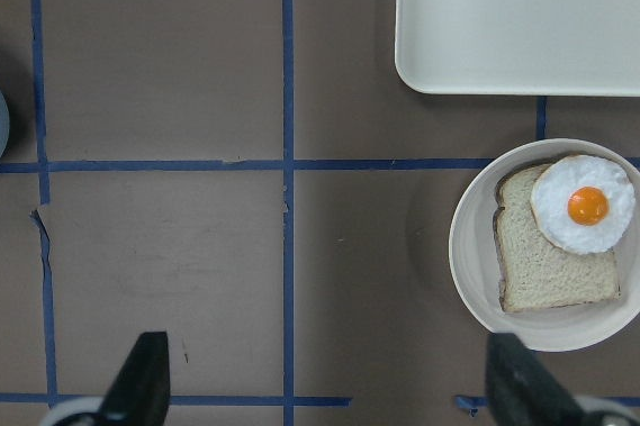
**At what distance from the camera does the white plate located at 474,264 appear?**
496 millimetres

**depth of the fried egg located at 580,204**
468 millimetres

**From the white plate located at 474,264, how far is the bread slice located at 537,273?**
56 millimetres

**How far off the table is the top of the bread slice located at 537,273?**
21 millimetres

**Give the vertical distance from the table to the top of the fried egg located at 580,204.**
31 millimetres

